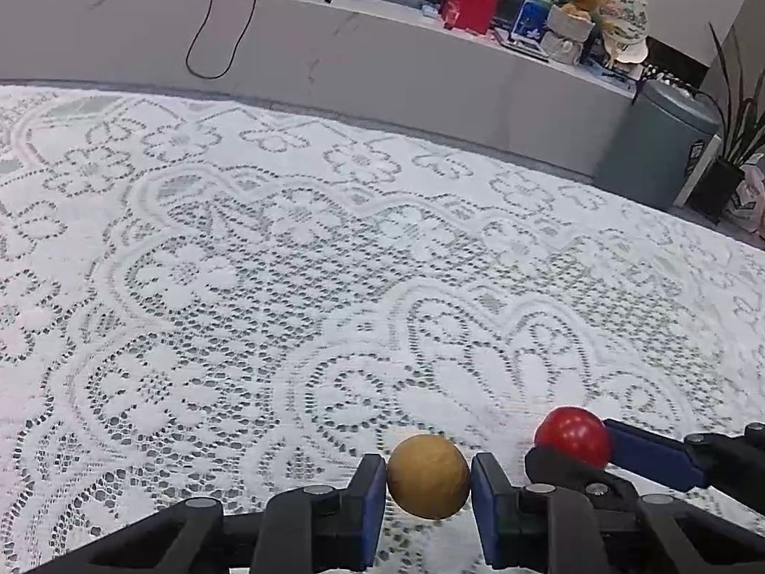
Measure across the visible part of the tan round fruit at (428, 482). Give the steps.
Real size ≈ 2.4 cm
Opposite edges: (428, 433), (428, 519)
Apparent size = 519 - 433 = 86 px
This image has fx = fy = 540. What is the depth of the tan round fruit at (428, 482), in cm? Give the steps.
Depth = focal length * real size / apparent size = 540 * 2.4 / 86 = 15.1 cm
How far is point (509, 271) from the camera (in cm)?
34.9
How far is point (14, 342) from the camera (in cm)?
19.3
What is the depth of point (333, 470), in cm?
20.7
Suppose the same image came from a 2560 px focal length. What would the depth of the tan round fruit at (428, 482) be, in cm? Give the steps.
Depth = focal length * real size / apparent size = 2560 * 2.4 / 86 = 71.4 cm
